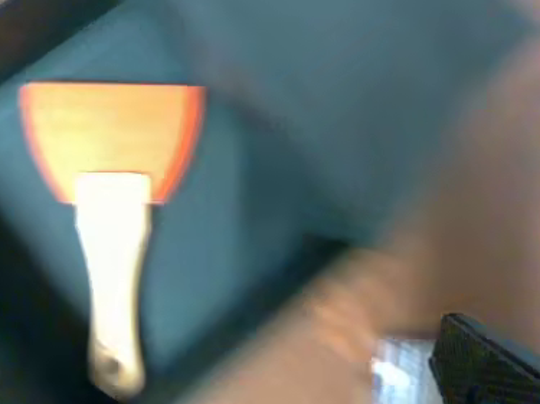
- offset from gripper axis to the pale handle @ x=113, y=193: Left by 5.5 cm and down by 4.8 cm
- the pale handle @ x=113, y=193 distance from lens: 27.3 cm
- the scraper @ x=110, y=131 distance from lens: 27.6 cm
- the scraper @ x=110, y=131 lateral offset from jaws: Left by 5.8 cm
